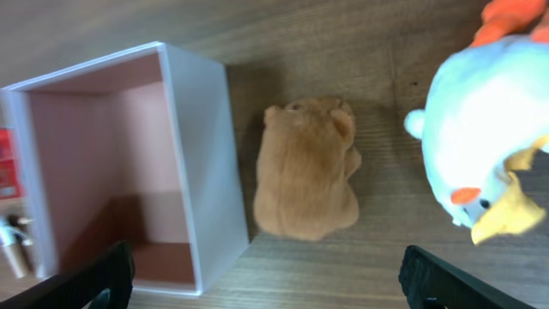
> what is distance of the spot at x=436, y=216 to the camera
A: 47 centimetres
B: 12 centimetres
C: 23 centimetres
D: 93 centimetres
C
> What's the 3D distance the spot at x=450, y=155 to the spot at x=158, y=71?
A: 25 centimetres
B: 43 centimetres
A
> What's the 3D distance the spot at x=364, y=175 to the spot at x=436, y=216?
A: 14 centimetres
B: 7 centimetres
B
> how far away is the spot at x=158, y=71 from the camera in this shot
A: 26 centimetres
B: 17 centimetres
A
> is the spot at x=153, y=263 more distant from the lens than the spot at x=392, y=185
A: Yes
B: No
A
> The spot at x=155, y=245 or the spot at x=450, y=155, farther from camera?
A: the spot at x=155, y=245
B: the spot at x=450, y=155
A
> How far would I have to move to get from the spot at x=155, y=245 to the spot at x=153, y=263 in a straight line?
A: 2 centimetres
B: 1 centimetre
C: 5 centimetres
C
